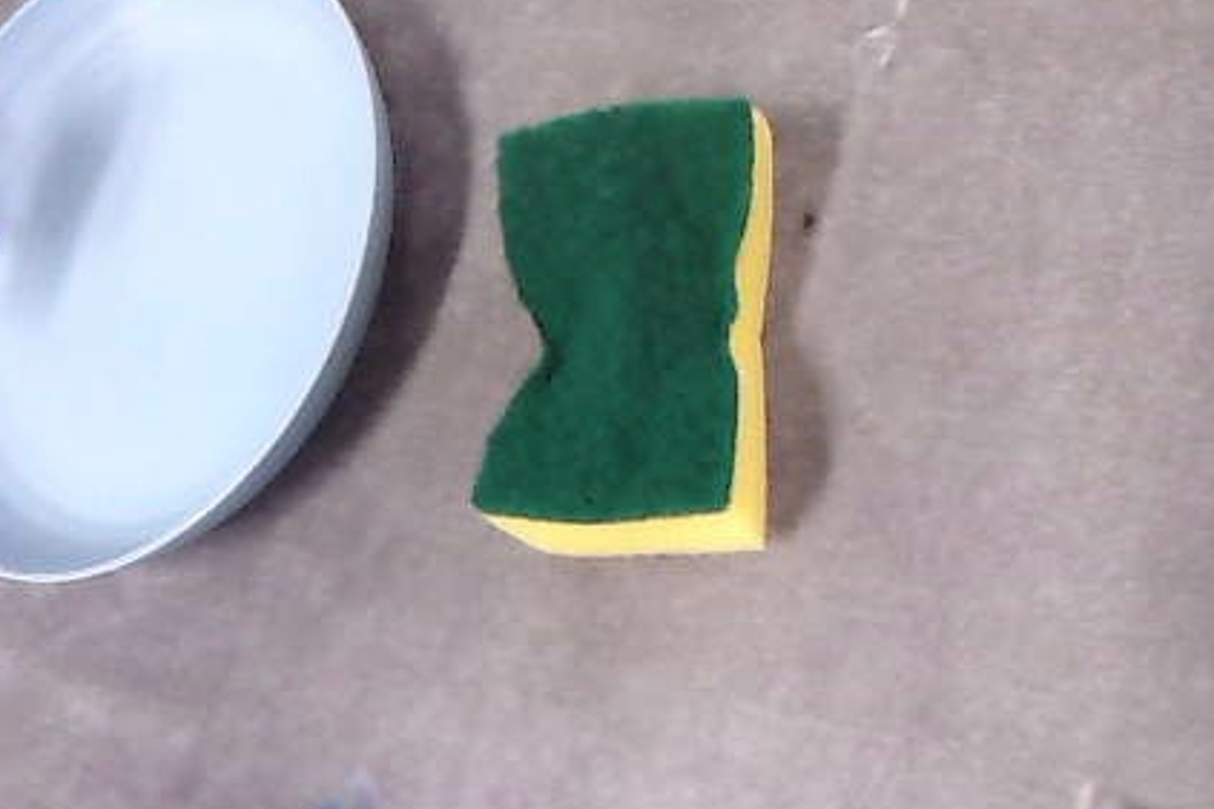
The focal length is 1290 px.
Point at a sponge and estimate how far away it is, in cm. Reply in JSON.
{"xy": [627, 448], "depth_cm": 28.5}
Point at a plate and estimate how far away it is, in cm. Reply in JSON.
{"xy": [167, 133], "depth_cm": 40.2}
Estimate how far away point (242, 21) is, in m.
0.392
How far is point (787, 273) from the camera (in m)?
0.316
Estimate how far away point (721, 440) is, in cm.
28.0
